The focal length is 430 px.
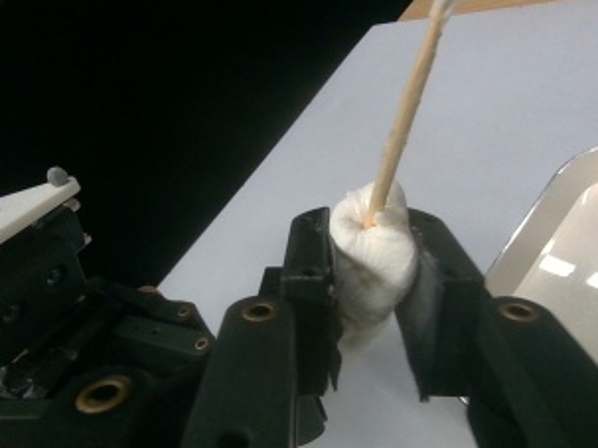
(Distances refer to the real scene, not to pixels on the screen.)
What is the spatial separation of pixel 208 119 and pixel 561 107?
84.9 centimetres

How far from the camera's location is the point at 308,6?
40.56 inches

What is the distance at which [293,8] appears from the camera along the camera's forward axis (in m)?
1.017

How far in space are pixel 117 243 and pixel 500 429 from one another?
104.8 cm

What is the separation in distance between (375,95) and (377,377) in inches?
10.86

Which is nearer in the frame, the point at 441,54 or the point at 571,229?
the point at 571,229

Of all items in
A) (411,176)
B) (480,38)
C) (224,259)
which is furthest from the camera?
(224,259)

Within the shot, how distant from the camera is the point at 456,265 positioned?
0.076 metres

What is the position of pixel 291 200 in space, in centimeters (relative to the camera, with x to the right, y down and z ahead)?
(-0.7, -2.2, 40.4)

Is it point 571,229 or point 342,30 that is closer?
point 571,229

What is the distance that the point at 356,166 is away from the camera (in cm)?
36.6

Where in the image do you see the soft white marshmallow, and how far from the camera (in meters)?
(375,257), 0.086 meters

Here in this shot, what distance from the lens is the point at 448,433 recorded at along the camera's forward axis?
195 millimetres

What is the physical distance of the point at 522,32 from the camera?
1.060 ft

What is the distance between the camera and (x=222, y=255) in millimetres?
431

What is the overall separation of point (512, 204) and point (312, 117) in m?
0.279

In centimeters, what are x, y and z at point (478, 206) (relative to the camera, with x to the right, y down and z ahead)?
(11.0, -1.1, 25.7)

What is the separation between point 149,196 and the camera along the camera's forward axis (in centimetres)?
100.0
